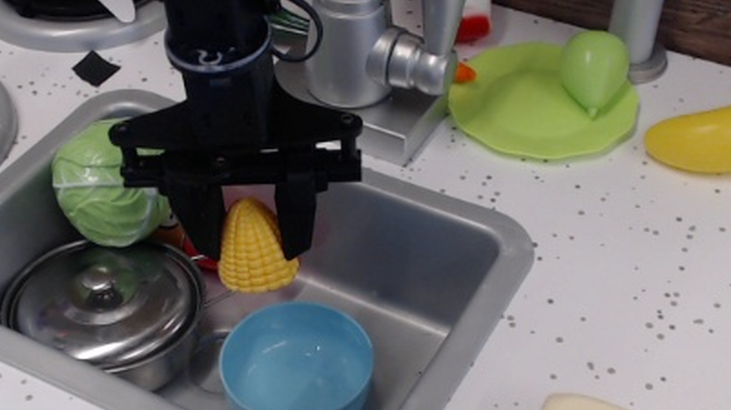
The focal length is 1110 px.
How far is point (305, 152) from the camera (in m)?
0.447
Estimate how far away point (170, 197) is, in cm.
45.5
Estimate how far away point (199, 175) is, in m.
0.457
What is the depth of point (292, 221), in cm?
46.4
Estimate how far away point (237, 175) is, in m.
0.458
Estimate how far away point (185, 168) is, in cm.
45.0
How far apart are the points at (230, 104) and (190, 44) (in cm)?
2.9
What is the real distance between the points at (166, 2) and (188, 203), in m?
0.094
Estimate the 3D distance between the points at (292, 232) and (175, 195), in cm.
5.2
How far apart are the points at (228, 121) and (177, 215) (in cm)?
5.6
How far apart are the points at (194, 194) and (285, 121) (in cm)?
4.8
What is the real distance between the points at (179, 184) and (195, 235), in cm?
3.2
